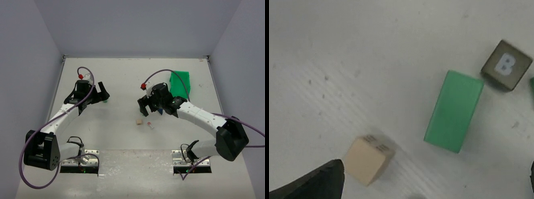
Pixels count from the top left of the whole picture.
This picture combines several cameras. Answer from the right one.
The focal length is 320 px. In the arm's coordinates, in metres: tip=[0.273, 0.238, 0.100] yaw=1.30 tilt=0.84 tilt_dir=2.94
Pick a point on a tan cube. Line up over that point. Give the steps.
Tan cube: at (369, 159)
Spot straight below the gripper: (451, 141)
Gap right in the picture ≈ -0.064 m
Gap up in the picture ≈ -0.016 m
Picture right, in the arm's axes = (cos(yaw), sin(yaw)) = (cos(1.30), sin(1.30)) = (0.267, 0.964)
Picture up, in the arm's axes = (-sin(yaw), cos(yaw)) = (-0.964, 0.267)
Move = gap right × picture right + gap up × picture up = -0.064 × (0.267, 0.964) + (-0.016) × (-0.964, 0.267) = (-0.002, -0.066) m
Target = tip + move = (0.273, 0.238) + (-0.002, -0.066) = (0.271, 0.172) m
Length of the move = √((-0.002)² + (-0.066)²) = 0.066 m
Lined up already (within 0.02 m)? 0.066 ≥ 0.02, so no
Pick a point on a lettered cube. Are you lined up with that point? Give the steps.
Lettered cube: at (507, 64)
Spot straight below the gripper: (451, 141)
Gap right in the picture ≈ 0.042 m
Gap up in the picture ≈ 0.057 m
Picture right, in the arm's axes = (cos(yaw), sin(yaw)) = (cos(1.30), sin(1.30)) = (0.267, 0.964)
Picture up, in the arm's axes = (-sin(yaw), cos(yaw)) = (-0.964, 0.267)
Move = gap right × picture right + gap up × picture up = 0.042 × (0.267, 0.964) + 0.057 × (-0.964, 0.267) = (-0.044, 0.056) m
Target = tip + move = (0.273, 0.238) + (-0.044, 0.056) = (0.229, 0.294) m
Length of the move = √((-0.044)² + 0.056²) = 0.071 m
Lined up (within 0.02 m)? 0.071 ≥ 0.02, so no
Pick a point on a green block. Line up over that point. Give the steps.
Green block: at (453, 111)
Spot straight below the gripper: (451, 141)
Gap right in the picture ≈ 0.002 m
Gap up in the picture ≈ 0.022 m
Picture right, in the arm's axes = (cos(yaw), sin(yaw)) = (cos(1.30), sin(1.30)) = (0.267, 0.964)
Picture up, in the arm's axes = (-sin(yaw), cos(yaw)) = (-0.964, 0.267)
Move = gap right × picture right + gap up × picture up = 0.002 × (0.267, 0.964) + 0.022 × (-0.964, 0.267) = (-0.021, 0.008) m
Target = tip + move = (0.273, 0.238) + (-0.021, 0.008) = (0.252, 0.246) m
Length of the move = √((-0.021)² + 0.008²) = 0.022 m
Lined up already (within 0.02 m)? 0.022 ≥ 0.02, so no
